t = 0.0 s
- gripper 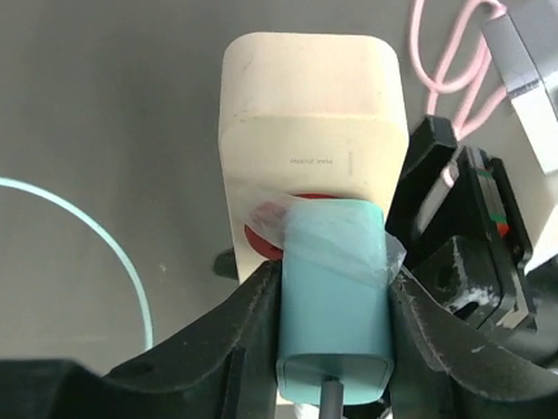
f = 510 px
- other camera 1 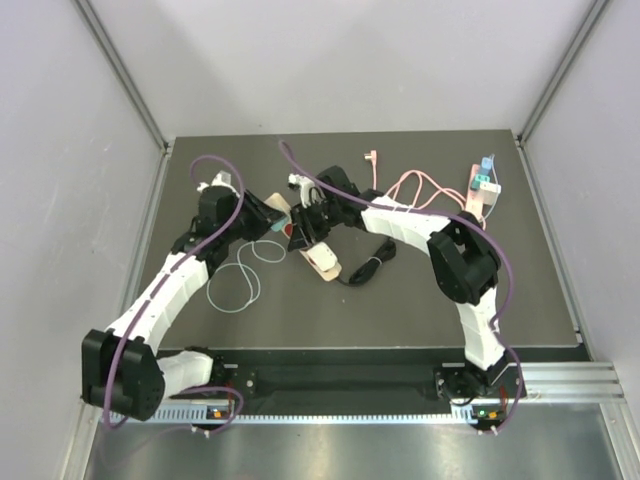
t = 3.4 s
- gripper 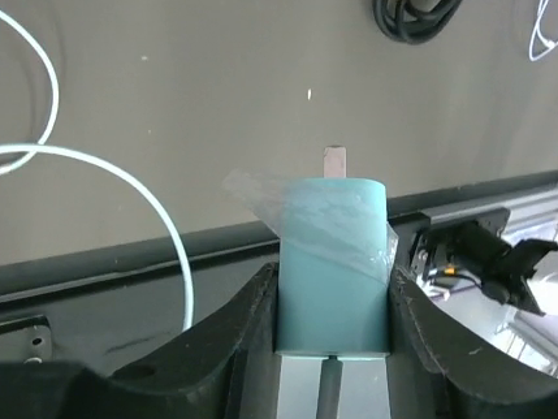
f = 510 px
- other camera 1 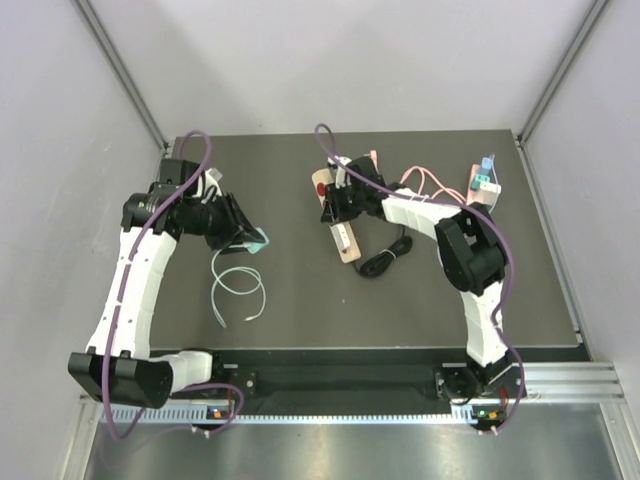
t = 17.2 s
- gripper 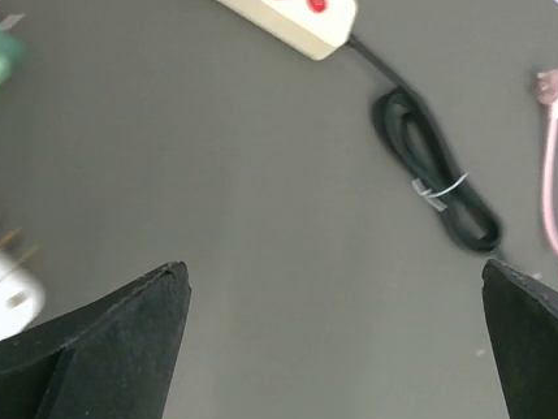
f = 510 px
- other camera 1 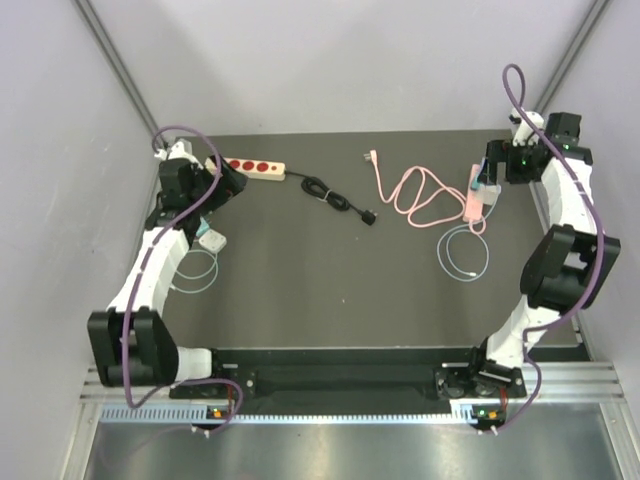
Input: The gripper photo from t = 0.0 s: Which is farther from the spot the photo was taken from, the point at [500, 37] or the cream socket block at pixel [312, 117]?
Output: The point at [500, 37]
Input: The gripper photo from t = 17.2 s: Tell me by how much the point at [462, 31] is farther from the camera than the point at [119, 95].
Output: Approx. 14.7 cm
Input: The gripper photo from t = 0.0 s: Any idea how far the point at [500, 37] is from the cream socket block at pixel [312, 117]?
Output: Approx. 7.1 cm
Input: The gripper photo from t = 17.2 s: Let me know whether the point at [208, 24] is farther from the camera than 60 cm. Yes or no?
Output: No
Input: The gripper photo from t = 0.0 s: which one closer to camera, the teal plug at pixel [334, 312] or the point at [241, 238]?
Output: The teal plug at pixel [334, 312]
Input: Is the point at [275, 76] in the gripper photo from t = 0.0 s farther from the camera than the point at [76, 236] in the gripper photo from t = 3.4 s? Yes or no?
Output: No
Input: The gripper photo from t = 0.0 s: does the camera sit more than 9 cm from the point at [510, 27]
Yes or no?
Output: Yes
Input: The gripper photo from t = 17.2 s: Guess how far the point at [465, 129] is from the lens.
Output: Approx. 46.2 cm
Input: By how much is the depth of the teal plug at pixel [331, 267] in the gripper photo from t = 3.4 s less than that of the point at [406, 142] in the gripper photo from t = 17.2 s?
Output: 28.6 cm
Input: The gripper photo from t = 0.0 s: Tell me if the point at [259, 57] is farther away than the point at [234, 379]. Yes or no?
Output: Yes
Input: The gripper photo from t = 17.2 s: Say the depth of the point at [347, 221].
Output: Approx. 39.4 cm
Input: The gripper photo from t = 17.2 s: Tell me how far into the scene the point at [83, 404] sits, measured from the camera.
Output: Approx. 9.4 cm
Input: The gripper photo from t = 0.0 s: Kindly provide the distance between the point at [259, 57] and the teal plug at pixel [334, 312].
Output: Approx. 6.4 cm
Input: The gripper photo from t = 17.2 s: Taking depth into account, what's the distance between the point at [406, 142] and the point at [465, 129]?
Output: Approx. 8.8 cm
